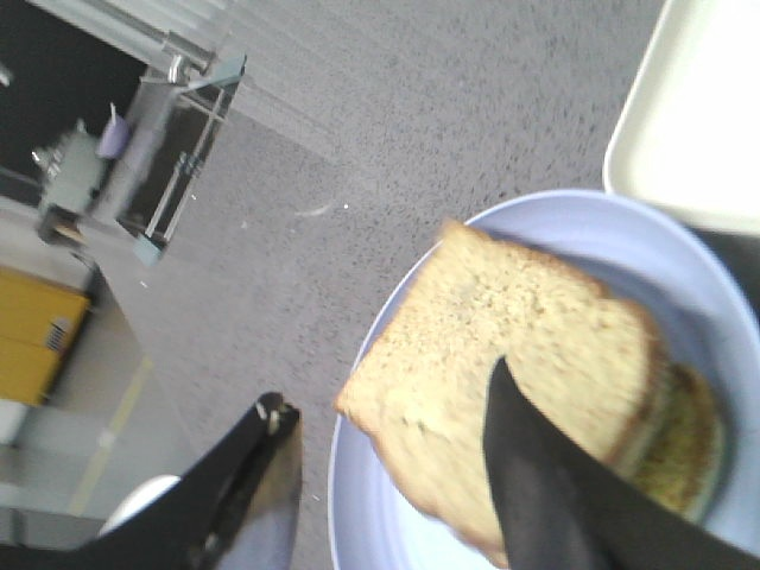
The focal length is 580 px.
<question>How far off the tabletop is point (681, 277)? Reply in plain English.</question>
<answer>Its height is 0.7 inches.</answer>
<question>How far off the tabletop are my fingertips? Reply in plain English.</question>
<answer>I'd estimate 5.9 inches.</answer>
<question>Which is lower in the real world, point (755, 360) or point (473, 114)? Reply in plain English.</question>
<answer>It's point (473, 114).</answer>
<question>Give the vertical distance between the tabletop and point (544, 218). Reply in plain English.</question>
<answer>It's 0.9 inches up.</answer>
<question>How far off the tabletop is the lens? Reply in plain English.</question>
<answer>The camera is at 8.9 inches.</answer>
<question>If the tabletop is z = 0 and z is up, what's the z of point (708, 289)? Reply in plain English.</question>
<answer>It's 0.9 inches up.</answer>
